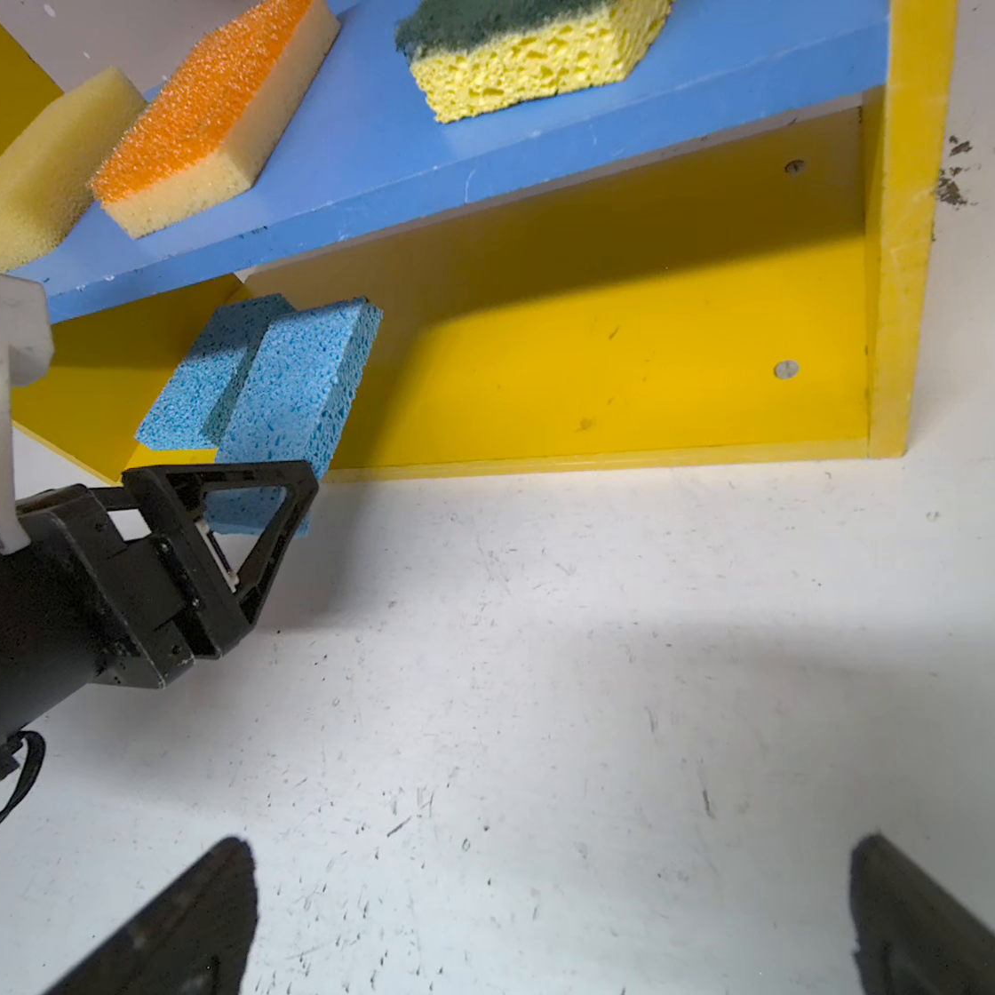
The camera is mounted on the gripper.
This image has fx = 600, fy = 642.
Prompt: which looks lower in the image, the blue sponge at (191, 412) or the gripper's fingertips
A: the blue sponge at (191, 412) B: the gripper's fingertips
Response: B

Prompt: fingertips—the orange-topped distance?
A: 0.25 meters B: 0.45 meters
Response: A

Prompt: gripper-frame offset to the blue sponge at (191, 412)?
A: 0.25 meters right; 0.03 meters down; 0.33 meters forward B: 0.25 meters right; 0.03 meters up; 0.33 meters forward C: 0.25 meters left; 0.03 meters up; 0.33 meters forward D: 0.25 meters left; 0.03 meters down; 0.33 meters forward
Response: D

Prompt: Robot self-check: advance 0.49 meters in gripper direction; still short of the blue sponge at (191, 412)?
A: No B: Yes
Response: A

